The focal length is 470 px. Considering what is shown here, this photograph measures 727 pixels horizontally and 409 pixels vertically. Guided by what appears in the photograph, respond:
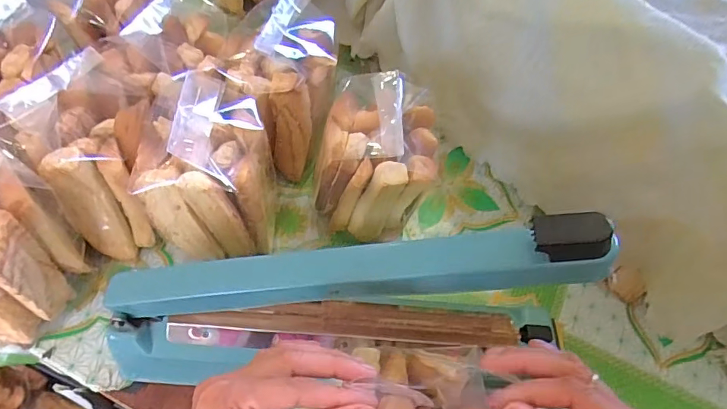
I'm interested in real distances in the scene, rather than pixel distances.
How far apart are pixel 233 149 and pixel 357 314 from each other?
192mm

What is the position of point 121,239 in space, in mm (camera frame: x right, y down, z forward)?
(-251, 37, 488)

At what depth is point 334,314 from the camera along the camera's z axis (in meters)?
0.411

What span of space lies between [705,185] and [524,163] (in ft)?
0.615

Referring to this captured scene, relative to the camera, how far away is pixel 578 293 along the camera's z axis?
1.750 ft

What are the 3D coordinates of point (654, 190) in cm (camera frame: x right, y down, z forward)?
(25.9, -1.2, 41.9)

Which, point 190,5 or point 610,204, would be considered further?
point 190,5

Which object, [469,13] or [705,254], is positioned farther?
[469,13]

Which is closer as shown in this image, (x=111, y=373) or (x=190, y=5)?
(x=111, y=373)

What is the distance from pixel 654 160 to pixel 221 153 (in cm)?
38.7

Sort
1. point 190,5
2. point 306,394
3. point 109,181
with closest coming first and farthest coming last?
point 306,394
point 109,181
point 190,5

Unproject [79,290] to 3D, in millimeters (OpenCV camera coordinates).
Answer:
(-291, 88, 482)

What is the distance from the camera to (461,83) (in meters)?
0.557

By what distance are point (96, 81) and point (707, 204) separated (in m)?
0.564

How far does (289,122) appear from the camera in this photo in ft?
1.677

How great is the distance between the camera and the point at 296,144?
54.2 cm

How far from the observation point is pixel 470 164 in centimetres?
62.3

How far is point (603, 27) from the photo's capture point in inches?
16.62

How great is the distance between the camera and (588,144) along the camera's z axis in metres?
0.466

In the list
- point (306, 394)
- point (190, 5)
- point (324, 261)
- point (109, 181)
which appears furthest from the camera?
point (190, 5)

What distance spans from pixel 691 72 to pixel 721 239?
13.8 cm

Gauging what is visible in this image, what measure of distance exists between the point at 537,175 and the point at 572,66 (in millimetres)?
124

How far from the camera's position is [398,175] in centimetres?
43.4
